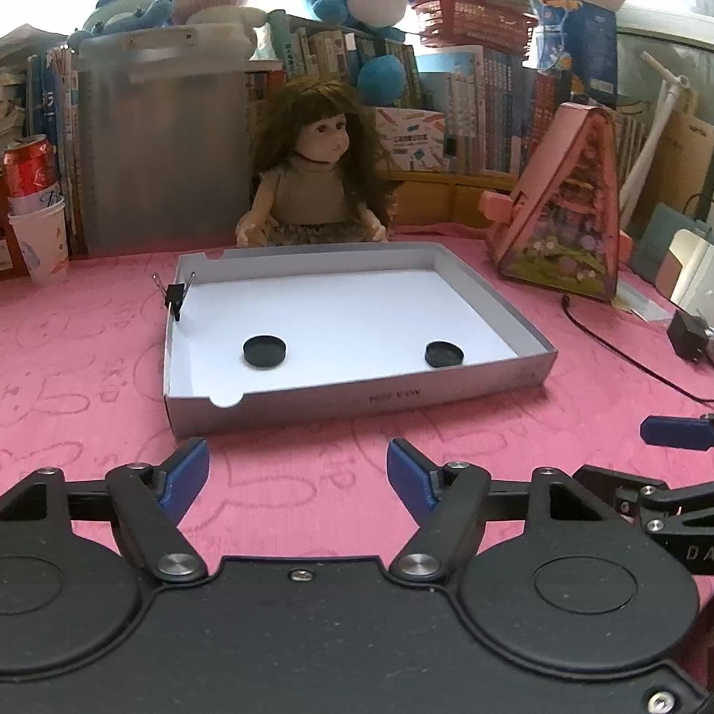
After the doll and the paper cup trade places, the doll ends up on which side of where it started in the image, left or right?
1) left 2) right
1) left
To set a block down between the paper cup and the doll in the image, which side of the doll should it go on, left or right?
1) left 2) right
1) left
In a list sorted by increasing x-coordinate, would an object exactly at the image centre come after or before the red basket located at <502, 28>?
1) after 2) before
2) before
